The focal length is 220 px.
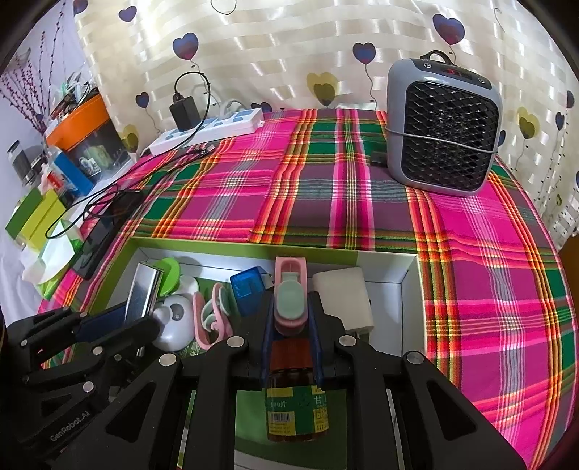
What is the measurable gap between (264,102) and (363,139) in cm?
24.3

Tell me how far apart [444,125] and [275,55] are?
1.113 feet

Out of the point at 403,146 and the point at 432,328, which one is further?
the point at 403,146

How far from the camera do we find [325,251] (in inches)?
5.16

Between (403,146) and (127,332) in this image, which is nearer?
(127,332)

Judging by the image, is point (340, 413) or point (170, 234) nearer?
point (340, 413)

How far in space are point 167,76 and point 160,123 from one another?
0.142 metres

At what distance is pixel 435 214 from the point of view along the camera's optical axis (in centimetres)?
16.9

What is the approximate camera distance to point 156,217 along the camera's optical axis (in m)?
0.240

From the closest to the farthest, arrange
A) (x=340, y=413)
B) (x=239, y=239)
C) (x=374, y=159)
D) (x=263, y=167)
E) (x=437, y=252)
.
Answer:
(x=340, y=413)
(x=437, y=252)
(x=239, y=239)
(x=374, y=159)
(x=263, y=167)

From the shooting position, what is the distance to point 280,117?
37.9 cm

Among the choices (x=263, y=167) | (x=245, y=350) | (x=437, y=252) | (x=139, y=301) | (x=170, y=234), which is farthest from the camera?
(x=263, y=167)

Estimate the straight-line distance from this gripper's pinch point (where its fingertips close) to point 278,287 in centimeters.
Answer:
2.0

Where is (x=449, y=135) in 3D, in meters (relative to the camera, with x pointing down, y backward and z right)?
(-0.092, -0.138, 0.139)

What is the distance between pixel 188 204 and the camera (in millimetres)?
245

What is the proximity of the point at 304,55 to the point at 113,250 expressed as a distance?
44.1 cm

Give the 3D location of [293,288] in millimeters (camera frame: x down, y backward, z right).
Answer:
(24, -114, 3)

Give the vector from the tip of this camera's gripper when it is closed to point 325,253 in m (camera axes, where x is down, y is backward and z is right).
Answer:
(-0.030, -0.003, 0.022)

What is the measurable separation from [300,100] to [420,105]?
31.4 cm

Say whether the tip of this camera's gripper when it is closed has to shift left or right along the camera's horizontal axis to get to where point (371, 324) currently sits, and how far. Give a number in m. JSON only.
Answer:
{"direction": "right", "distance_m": 0.045}

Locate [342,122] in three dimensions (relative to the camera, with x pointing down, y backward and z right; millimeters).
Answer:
(-201, -328, 91)

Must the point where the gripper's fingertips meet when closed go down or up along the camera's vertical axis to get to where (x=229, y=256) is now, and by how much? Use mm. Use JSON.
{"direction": "up", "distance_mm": 26}

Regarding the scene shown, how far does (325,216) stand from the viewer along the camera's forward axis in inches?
7.72

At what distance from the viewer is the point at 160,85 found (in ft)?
1.202

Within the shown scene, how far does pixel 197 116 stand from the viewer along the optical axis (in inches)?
14.89

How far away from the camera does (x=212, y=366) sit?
64 millimetres

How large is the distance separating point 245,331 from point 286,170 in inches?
7.98
